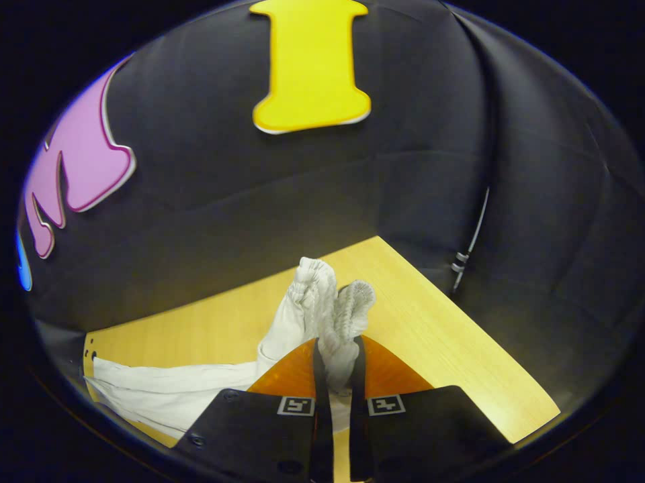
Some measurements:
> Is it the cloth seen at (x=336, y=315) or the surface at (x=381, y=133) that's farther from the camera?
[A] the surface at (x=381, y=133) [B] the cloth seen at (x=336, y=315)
A
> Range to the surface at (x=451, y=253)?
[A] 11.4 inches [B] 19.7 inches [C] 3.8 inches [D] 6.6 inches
B
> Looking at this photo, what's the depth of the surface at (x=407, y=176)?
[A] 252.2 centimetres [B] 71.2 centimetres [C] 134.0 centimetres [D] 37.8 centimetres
D
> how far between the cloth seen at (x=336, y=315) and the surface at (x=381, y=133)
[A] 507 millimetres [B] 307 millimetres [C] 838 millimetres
B
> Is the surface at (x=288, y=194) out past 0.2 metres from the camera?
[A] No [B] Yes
B
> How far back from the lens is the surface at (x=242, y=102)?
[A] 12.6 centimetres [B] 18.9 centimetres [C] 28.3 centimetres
B
